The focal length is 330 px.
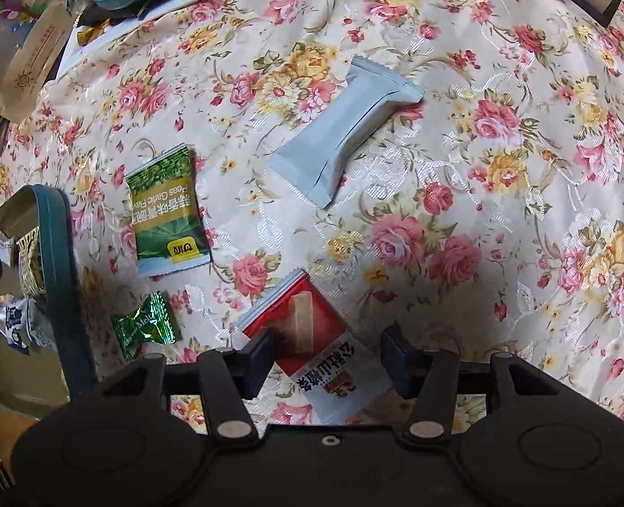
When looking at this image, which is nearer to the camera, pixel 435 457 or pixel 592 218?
pixel 435 457

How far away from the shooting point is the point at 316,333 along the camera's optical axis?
0.16 metres

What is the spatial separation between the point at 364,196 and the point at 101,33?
29.7 centimetres

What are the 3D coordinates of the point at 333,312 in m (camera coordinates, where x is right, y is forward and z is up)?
(0.011, 0.160, -0.029)

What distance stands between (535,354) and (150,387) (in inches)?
6.82

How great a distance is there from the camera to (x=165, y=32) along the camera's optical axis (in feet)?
0.63

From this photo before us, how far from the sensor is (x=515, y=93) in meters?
0.14

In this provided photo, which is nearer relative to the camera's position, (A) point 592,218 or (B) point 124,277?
(A) point 592,218

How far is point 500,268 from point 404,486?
0.13 meters

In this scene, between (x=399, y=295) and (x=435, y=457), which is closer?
(x=435, y=457)

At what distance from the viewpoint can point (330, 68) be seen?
0.17 meters

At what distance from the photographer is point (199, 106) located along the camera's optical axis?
187 millimetres

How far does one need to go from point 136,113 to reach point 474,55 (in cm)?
23.0

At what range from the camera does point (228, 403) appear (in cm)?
6.6

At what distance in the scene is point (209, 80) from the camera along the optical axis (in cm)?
18.6

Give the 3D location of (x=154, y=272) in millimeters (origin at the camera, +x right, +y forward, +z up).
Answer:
(-96, 183, -11)

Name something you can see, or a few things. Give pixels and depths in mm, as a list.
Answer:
- green candy (147, 324): 181 mm

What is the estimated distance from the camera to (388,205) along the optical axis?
160mm
